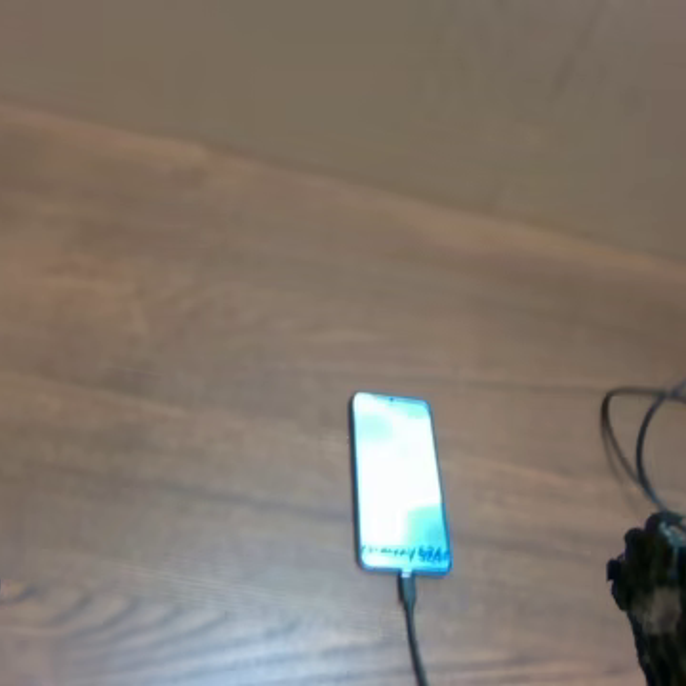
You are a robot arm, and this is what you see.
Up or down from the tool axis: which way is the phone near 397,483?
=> Move down.
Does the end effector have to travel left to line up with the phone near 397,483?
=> no
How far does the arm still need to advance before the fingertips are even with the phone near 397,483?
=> 34.4 cm along the approach axis.
